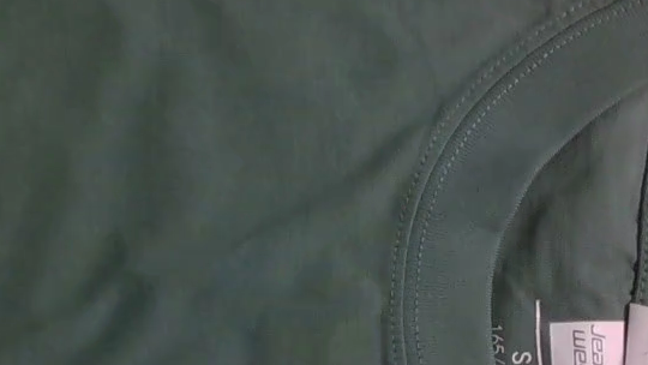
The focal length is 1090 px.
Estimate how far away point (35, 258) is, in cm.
27.4
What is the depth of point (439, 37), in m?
0.290
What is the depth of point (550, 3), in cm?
29.4
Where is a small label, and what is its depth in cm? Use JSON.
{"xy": [583, 341], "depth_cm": 28.0}
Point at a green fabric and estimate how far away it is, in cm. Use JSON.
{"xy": [34, 127], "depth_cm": 27.8}
